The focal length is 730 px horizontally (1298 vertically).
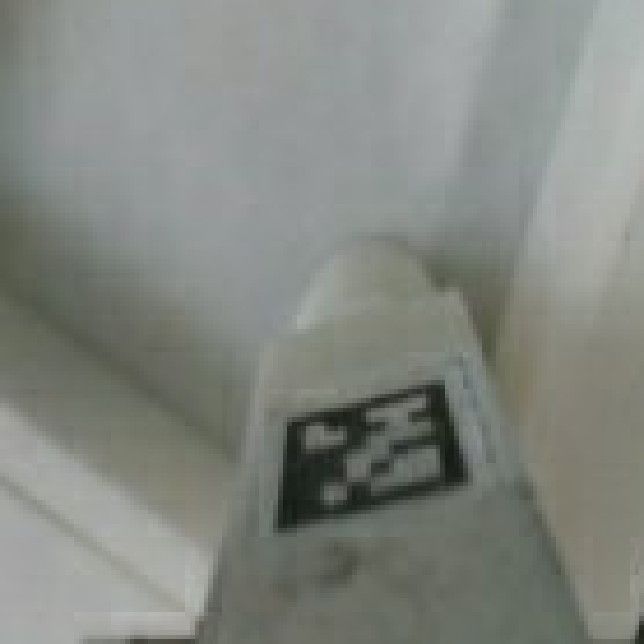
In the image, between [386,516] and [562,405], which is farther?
[562,405]

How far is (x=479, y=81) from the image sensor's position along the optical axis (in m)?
0.136

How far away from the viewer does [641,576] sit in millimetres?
120

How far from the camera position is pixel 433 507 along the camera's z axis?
0.072 m

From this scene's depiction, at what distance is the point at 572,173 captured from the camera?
0.123 metres

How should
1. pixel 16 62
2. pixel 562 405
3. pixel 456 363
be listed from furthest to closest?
pixel 16 62 → pixel 562 405 → pixel 456 363

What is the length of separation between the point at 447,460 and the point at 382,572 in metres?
0.015

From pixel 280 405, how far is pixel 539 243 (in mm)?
58

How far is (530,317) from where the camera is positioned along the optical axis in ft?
0.410

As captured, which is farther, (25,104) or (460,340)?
(25,104)

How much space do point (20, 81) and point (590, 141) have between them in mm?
103

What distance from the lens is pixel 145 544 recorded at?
0.125 metres

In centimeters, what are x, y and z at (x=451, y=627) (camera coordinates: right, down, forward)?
(1.0, 1.4, 5.8)

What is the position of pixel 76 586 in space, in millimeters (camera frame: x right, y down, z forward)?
(-41, 25, 126)

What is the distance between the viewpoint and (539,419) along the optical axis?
0.383 ft

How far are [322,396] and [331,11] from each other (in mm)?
54

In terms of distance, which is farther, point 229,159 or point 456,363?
point 229,159

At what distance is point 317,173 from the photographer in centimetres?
13.9

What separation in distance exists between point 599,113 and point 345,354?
4.9 cm

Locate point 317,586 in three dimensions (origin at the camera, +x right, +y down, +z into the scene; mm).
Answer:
(0, 13, 66)

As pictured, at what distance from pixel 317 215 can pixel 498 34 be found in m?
0.039

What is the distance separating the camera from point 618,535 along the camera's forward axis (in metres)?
0.119

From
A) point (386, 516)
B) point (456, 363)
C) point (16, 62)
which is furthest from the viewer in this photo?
point (16, 62)
